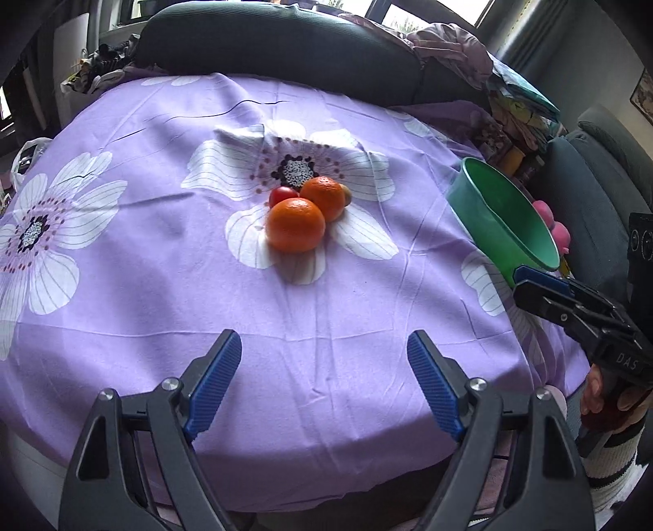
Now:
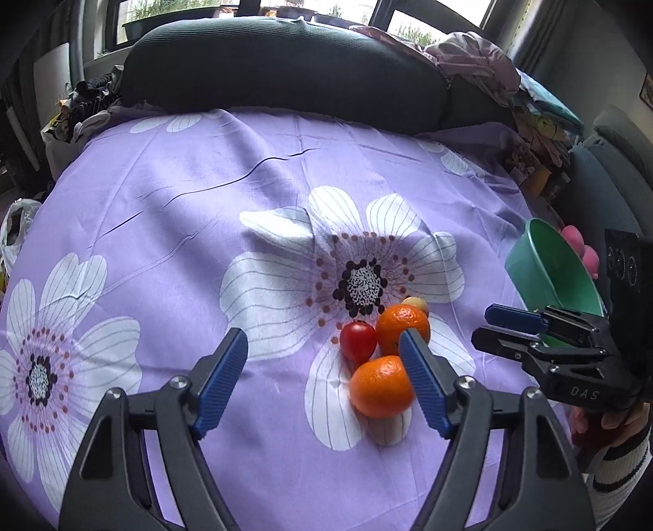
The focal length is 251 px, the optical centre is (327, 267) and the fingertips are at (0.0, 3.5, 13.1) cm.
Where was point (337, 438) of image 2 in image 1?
[246, 255]
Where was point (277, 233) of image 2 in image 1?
[238, 133]
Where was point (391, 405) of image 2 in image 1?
[296, 233]
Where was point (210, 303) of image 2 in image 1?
[181, 167]
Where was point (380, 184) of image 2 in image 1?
[333, 123]
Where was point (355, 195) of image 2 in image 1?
[308, 126]
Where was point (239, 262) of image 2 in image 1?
[206, 143]
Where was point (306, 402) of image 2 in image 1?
[228, 223]
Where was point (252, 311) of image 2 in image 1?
[207, 165]
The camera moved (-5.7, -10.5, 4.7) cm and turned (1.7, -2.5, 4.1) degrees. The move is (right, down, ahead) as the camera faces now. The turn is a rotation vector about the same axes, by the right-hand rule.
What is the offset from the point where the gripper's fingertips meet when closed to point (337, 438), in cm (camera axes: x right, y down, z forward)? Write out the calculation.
In image 1: (246, 255)
Lens distortion: too large to triangulate
Depth by eye ~ 12.9 cm
Right of the camera ~ 0.6 cm
Down from the camera ~ 10.6 cm
From the fingertips = (right, down, depth) - fingertips = (0.6, 10.6, 12.9) - (0.0, 3.5, 13.1) = (0.6, 7.1, -0.2) cm
Between the fingers? no
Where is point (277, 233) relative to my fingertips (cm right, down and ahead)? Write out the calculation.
In image 1: (238, 133)
Lens distortion: too large to triangulate
Depth by eye ~ 19.2 cm
Right of the camera = (x - centre x) * depth / focal length = (277 - 327) * 19.2 / 251 = -3.8 cm
Down from the camera = (y - centre y) * depth / focal length = (233 - 267) * 19.2 / 251 = -2.6 cm
From the fingertips = (right, down, depth) - fingertips = (-3.8, -2.6, 19.2) - (0.0, 3.5, 13.1) = (-3.8, -6.1, 6.1) cm
Between the fingers? no
